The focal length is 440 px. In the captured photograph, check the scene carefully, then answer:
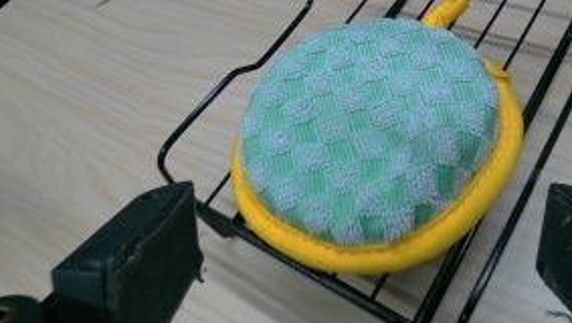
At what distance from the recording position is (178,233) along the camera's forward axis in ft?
0.284

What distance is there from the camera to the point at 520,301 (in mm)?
173

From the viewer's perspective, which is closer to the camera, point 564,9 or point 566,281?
point 566,281

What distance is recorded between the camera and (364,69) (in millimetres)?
178

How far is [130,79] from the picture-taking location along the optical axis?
327 millimetres

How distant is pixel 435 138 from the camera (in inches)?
5.96

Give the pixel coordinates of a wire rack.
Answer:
(205, 128)

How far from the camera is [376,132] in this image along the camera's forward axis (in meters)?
0.161

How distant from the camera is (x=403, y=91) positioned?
16.6cm

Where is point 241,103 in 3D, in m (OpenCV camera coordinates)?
(-0.027, -0.036, 0.282)

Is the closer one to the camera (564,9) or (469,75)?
(469,75)

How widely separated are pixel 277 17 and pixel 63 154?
0.567 ft

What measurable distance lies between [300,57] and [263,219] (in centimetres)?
7.4

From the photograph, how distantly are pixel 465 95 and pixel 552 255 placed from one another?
0.285ft

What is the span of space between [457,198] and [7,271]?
0.256 meters

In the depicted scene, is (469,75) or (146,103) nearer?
(469,75)

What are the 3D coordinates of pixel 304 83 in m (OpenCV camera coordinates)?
(0.008, -0.032, 0.185)

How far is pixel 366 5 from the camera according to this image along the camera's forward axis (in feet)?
0.980
